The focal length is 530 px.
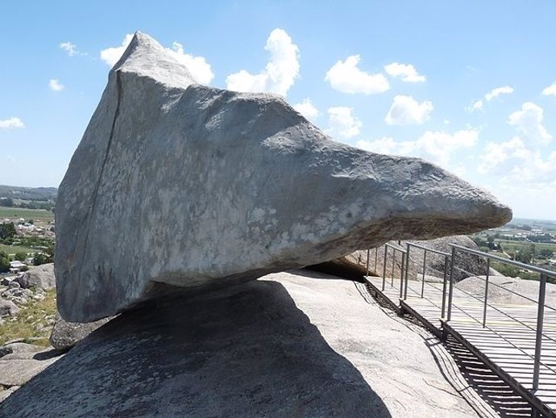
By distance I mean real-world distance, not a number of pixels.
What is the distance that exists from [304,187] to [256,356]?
1.74 m

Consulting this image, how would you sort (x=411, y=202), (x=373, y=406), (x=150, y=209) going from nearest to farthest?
(x=411, y=202) < (x=373, y=406) < (x=150, y=209)

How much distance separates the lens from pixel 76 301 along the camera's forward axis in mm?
5605

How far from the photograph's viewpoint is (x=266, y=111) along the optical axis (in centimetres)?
408

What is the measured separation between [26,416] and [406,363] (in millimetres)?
3388

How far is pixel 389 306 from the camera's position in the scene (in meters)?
8.33

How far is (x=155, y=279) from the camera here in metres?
4.42

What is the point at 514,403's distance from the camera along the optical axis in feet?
15.6

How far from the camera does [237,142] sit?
4.05 meters

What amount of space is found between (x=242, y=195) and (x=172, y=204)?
2.78 feet

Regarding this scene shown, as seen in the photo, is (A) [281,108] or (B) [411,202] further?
(A) [281,108]

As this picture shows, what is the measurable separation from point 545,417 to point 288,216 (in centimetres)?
264

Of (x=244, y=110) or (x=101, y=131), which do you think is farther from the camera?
(x=101, y=131)

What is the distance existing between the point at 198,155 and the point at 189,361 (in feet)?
5.80

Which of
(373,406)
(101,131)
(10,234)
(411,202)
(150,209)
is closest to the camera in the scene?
(411,202)

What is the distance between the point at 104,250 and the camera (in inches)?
207

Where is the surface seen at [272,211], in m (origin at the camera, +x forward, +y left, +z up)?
(3.66, 0.04, -0.01)

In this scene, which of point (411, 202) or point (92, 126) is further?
point (92, 126)

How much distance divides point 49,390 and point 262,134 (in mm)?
3042

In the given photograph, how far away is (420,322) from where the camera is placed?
712cm

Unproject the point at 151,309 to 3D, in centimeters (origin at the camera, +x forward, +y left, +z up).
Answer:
(595, 141, -112)

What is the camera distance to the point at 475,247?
45.0 feet

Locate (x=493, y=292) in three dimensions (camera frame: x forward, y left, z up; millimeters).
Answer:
(10570, -4280, -1656)
